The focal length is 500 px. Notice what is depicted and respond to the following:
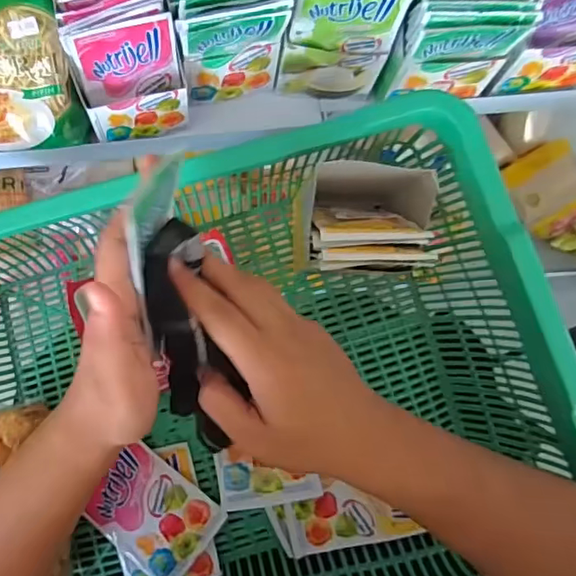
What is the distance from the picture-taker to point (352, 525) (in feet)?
1.41

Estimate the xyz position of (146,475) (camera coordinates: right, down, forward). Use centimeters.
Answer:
(-11.9, 14.9, 41.0)

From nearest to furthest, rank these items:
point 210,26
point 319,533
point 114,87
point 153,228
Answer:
point 153,228, point 210,26, point 114,87, point 319,533

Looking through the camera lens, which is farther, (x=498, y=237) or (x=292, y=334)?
(x=498, y=237)

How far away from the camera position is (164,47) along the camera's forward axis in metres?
0.36

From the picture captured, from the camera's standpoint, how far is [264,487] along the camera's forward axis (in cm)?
41.2

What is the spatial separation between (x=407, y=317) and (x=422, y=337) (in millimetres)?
25

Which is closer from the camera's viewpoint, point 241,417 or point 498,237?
point 241,417

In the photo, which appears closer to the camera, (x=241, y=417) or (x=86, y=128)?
(x=241, y=417)

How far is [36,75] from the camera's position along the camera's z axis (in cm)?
34.6

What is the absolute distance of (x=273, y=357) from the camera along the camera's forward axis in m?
0.29

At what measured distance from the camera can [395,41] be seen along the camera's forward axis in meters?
0.40

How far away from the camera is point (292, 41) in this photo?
389 mm

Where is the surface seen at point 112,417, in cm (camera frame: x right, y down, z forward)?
(-9.2, 6.5, 25.2)

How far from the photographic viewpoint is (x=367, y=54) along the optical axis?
400 mm

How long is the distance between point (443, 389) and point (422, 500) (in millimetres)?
198

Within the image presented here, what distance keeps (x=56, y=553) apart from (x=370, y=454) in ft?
0.62

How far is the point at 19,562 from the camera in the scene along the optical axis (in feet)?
0.87

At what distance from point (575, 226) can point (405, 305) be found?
0.57 metres

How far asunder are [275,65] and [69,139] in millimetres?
186

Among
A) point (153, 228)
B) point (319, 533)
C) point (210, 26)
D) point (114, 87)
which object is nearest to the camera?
point (153, 228)

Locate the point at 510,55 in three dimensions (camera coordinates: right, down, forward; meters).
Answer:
(0.168, -0.186, 0.419)

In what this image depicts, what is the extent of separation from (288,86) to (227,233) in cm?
14.1
